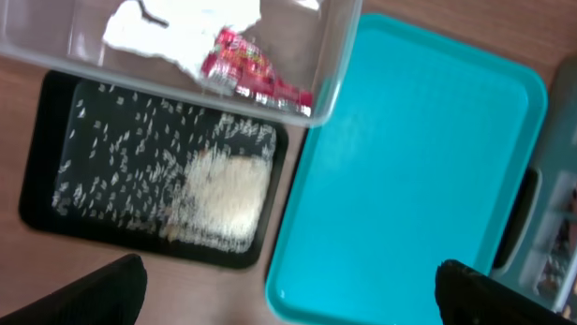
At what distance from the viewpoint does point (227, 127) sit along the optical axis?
37.9 centimetres

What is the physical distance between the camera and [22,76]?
1.153 feet

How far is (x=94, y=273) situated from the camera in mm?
77

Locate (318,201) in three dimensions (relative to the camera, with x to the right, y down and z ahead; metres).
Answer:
(0.040, 0.052, 0.401)

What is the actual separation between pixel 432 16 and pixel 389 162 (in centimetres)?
19.8

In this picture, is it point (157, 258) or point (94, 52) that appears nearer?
point (94, 52)

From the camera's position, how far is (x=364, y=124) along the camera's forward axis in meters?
0.396

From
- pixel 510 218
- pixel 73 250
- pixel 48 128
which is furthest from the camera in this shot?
pixel 510 218

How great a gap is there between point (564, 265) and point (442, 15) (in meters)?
0.337

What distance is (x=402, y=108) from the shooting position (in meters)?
0.399

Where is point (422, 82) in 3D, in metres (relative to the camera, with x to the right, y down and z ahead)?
(0.177, -0.105, 0.398)

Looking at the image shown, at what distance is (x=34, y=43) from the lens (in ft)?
1.119

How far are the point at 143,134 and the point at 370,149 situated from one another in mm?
285

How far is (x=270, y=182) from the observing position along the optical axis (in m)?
0.390

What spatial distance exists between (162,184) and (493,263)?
465 millimetres

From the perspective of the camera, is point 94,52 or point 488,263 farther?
point 488,263

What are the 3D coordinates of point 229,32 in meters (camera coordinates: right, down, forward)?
(-0.065, -0.146, 0.341)

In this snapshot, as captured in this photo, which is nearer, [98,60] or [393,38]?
[98,60]

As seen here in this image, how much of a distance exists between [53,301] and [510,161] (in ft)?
1.676

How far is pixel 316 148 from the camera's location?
15.43 inches

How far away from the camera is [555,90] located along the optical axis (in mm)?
414

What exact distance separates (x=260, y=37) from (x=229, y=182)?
182 millimetres

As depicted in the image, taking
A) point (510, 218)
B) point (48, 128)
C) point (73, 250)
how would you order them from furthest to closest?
point (510, 218) → point (73, 250) → point (48, 128)
